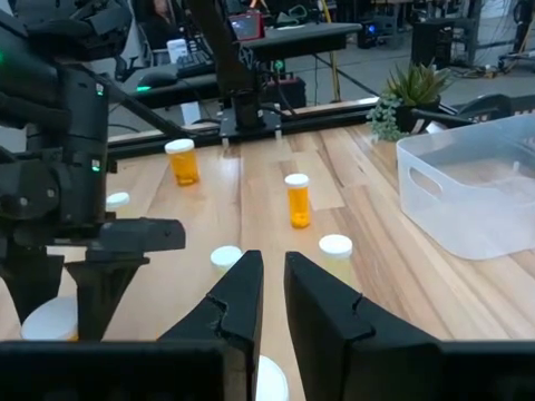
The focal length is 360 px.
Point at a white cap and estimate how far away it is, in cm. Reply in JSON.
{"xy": [50, 322], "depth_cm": 25.1}
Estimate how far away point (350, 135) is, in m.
0.678
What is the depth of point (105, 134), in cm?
25.7
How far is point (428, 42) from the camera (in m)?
3.498
